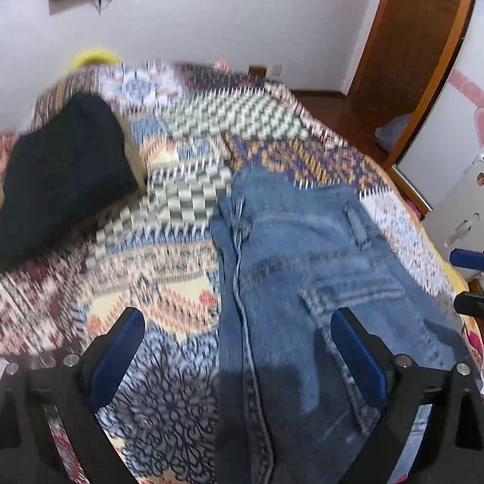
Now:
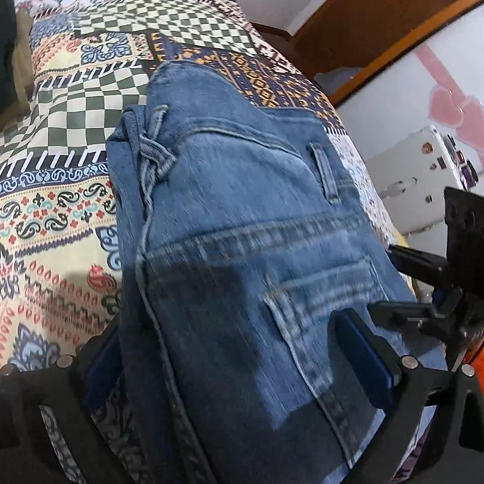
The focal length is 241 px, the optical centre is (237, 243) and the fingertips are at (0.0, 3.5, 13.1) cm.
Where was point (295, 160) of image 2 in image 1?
[323, 222]
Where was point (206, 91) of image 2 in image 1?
[265, 187]
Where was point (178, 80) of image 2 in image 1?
[248, 181]
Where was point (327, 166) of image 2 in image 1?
[358, 221]
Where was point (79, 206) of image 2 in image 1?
[194, 257]
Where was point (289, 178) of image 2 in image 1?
[318, 232]
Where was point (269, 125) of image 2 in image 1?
[310, 201]
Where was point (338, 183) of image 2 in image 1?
[367, 232]
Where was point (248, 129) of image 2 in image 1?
[290, 209]
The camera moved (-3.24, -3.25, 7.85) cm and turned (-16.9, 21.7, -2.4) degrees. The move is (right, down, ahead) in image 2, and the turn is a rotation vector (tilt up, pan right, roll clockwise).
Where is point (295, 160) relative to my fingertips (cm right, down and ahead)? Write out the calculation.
In image 1: (323, 222)
Lens distortion: small
Without the rotation = (323, 222) rotated by (16.9, -21.7, 2.4) degrees = (233, 151)
Parallax in x = 233 − 295 = -62 px
Pixels from centre = 233 − 237 = -4 px
Depth = (focal length × move right − pixels from centre × move ahead) / parallax = (241 × (-3.24) − (-4) × 7.85) / (-62) = (-780.84 − (-31.4)) / (-62) = -749.44 / (-62) = 12.1 cm
Right of the camera ≈ 3.1 cm
Down from the camera ≈ -4.4 cm
Offset = (right, down, depth) − fingertips = (3.1, -4.4, 12.1) − (0.0, 3.5, 13.1) = (3.1, -7.9, -1.0) cm
If I closed now, would that point be between the fingertips? no
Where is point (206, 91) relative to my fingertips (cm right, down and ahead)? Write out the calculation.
In image 1: (265, 187)
Lens distortion: too large to triangulate
Estimated depth ≈ 11.3 cm
Right of the camera ≈ -1.7 cm
Down from the camera ≈ -8.4 cm
Offset = (right, down, depth) − fingertips = (-1.7, -8.4, 11.3) − (0.0, 3.5, 13.1) = (-1.7, -11.9, -1.8) cm
If I closed now, would that point be between the fingertips? no
